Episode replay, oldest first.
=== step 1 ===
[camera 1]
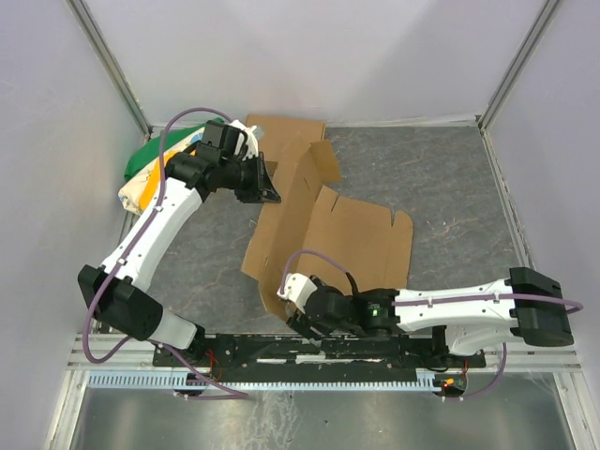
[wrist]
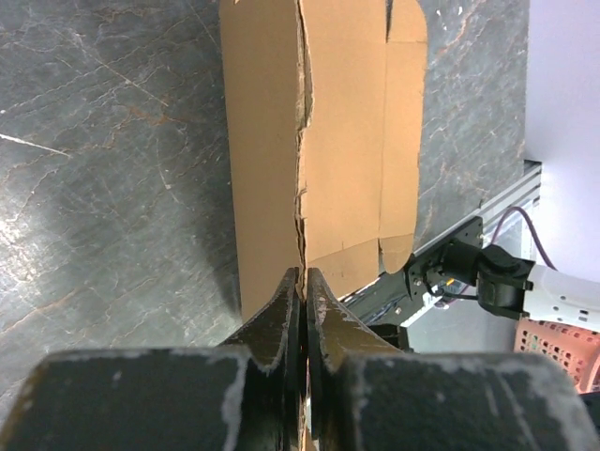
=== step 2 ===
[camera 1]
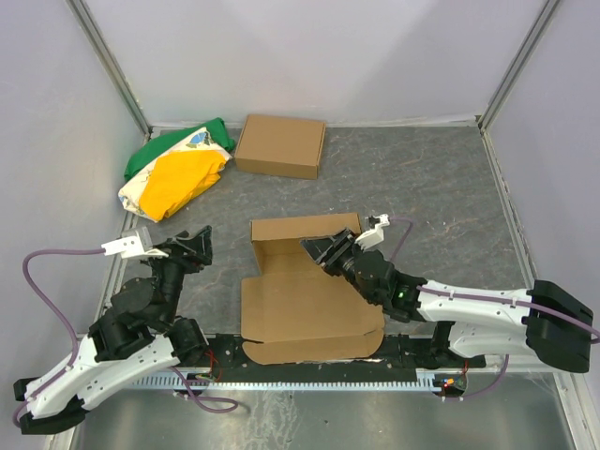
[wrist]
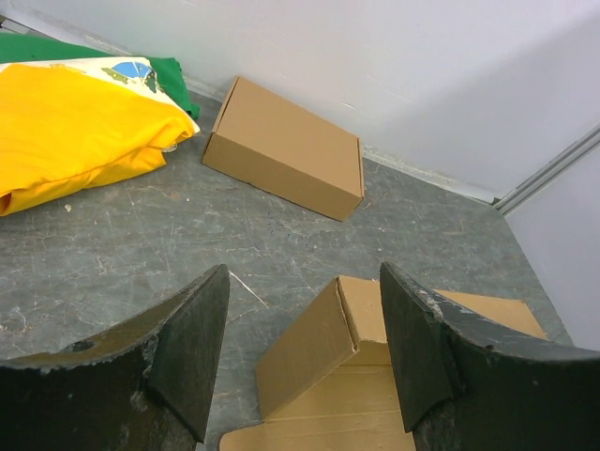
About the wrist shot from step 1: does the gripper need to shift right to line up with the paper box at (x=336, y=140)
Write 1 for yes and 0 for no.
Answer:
1
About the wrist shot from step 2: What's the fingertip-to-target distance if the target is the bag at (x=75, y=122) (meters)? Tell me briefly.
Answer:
0.405 m away.
